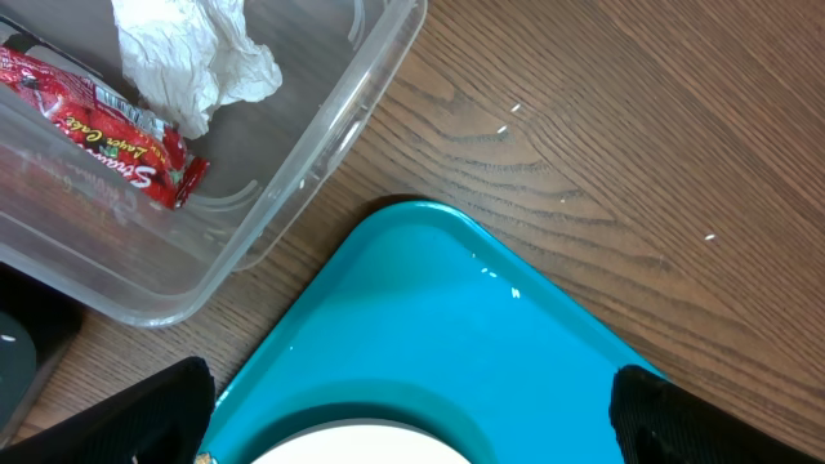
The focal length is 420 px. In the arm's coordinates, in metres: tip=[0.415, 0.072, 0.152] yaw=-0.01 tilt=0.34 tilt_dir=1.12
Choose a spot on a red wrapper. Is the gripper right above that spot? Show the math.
Red wrapper: pixel (119, 130)
Going straight down, the gripper lands at: (371, 252)
Gap right in the image ≈ -0.118 m
Gap up in the image ≈ 0.065 m
Image right, in the arm's axes = (cos(yaw), sin(yaw)) = (cos(-0.01), sin(-0.01)) = (1.000, -0.010)
Image up, in the arm's axes = (-sin(yaw), cos(yaw)) = (0.010, 1.000)
Move = gap right × image right + gap up × image up = -0.118 × (1.000, -0.010) + 0.065 × (0.010, 1.000) = (-0.117, 0.066) m
Goal = tip + move = (0.415, 0.072) + (-0.117, 0.066) = (0.298, 0.138) m
Length of the move = √((-0.117)² + 0.066²) = 0.134 m
Lined up (within 0.02 m)? 0.134 ≥ 0.02, so no
